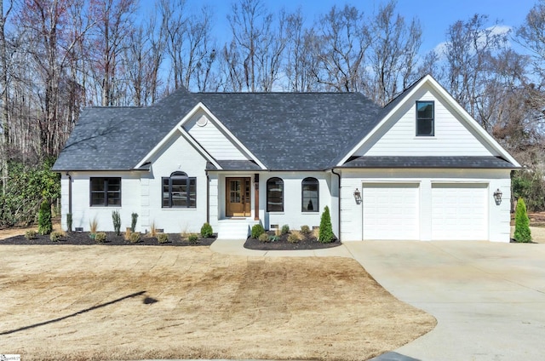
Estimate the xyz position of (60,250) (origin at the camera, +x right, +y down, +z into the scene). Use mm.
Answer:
(-8097, 2677, 13461)

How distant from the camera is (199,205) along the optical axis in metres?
16.6

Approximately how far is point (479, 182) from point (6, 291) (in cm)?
1590

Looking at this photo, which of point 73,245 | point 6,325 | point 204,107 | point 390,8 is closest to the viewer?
point 6,325

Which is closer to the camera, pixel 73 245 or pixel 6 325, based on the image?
pixel 6 325

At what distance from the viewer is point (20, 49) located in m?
22.0

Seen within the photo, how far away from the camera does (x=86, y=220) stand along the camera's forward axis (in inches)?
691

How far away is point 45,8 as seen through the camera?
26.3m

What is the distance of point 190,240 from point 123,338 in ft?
30.9

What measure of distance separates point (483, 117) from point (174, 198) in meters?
28.2

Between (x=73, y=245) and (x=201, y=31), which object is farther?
(x=201, y=31)

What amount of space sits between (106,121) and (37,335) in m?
17.2

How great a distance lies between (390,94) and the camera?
118 ft

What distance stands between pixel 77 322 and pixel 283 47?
117 ft

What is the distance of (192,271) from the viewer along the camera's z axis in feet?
33.5

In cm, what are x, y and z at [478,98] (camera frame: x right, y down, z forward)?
(1859, -743, 3194)

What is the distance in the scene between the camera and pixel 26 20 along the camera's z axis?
84.5ft

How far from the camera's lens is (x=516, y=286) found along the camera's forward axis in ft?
27.0

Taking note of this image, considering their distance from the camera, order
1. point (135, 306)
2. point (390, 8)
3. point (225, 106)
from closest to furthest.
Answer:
point (135, 306) < point (225, 106) < point (390, 8)

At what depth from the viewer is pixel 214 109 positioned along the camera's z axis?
20.8 meters

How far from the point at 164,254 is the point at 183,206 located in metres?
4.30

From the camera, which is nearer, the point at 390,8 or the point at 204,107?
the point at 204,107

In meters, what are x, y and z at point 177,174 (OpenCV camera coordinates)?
(-4.45, -0.30, 16.56)
